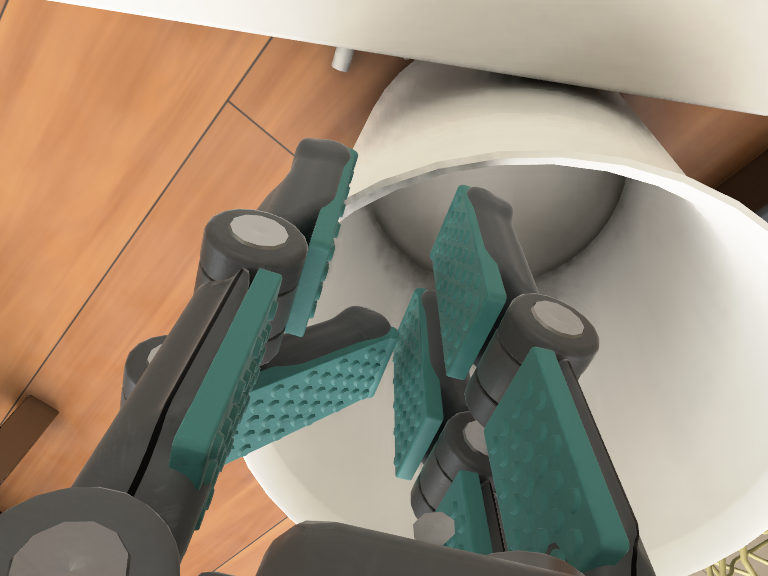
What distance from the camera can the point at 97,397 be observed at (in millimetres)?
524

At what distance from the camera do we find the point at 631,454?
252 mm

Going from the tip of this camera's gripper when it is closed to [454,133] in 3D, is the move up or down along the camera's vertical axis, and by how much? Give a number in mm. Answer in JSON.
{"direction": "up", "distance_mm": 50}

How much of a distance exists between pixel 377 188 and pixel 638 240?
0.738 feet

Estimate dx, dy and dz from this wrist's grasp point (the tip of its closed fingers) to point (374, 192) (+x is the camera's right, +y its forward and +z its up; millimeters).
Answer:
(0, 13, 25)

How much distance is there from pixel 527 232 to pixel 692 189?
0.248 m

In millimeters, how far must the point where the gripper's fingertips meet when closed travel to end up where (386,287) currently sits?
224

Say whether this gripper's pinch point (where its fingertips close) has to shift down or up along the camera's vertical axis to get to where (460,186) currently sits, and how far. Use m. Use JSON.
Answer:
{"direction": "up", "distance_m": 0.025}

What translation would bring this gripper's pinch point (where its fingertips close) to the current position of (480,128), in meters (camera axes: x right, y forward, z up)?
(0.032, 0.050, 0.051)

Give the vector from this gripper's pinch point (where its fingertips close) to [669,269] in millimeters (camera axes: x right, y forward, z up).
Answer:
(135, 144, 10)

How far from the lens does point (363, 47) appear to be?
0.218m

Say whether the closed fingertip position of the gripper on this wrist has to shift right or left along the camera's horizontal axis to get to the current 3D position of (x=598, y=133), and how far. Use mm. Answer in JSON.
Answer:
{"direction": "right", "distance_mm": 68}

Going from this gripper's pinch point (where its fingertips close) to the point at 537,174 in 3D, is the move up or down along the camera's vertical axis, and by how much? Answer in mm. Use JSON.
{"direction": "up", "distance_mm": 70}

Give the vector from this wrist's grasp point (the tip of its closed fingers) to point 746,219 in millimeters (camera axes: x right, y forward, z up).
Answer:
(87, 5, 18)

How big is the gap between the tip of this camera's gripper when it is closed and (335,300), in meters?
0.159

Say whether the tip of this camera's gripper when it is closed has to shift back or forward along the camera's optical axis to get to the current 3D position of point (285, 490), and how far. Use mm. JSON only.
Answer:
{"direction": "forward", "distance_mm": 85}

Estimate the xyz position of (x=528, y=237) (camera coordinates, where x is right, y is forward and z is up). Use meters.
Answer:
(0.093, 0.387, 0.032)

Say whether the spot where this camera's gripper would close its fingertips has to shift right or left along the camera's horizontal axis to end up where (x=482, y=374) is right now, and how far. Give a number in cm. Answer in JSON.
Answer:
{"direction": "right", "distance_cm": 1.9}

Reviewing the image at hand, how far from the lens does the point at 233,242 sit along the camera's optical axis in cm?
8.8

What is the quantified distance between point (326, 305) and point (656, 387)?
0.493 ft
